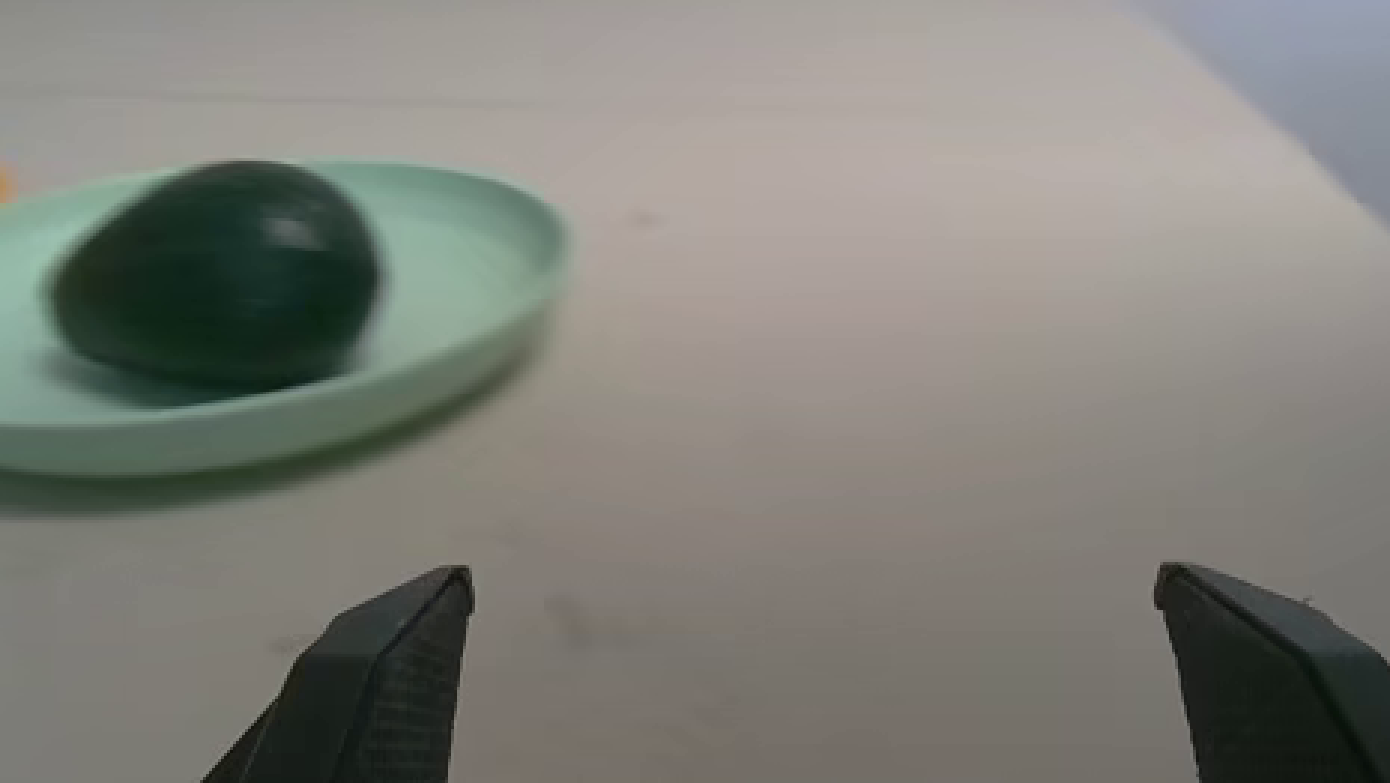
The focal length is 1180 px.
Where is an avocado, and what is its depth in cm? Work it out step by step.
Position in the image: (216, 270)
Endpoints: (55, 277), (381, 277)
Span in the image = 381 - 55 = 326 px
Actual span ~ 7.1 cm
Depth = focal length * actual span / span in the image = 1180 * 7.1 / 326 = 25.7 cm
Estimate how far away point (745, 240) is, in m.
0.373
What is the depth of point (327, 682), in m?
0.099
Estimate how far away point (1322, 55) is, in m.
0.820
